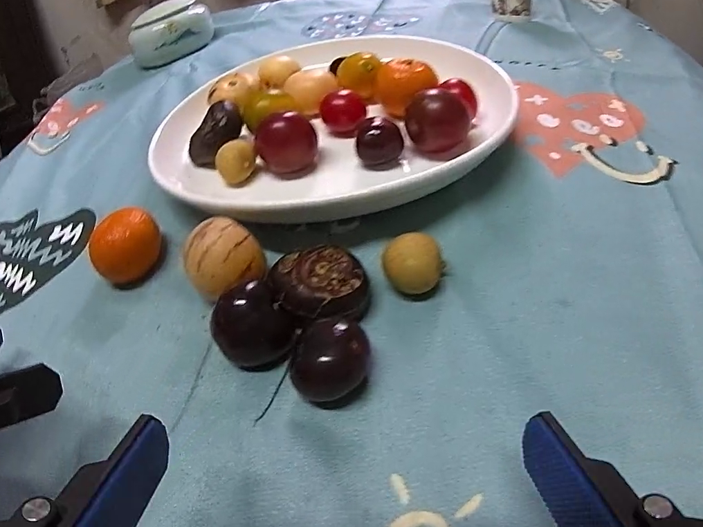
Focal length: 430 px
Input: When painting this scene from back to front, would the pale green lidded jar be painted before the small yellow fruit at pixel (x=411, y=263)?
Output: yes
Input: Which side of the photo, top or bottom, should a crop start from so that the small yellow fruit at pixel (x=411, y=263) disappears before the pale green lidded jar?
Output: bottom
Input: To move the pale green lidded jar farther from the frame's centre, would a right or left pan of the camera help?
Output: right
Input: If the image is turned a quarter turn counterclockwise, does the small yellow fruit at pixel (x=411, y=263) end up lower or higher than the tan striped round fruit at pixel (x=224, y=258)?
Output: higher
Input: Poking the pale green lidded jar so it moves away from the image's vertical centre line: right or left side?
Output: right
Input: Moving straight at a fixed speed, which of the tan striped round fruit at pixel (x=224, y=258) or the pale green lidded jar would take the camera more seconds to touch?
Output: the pale green lidded jar
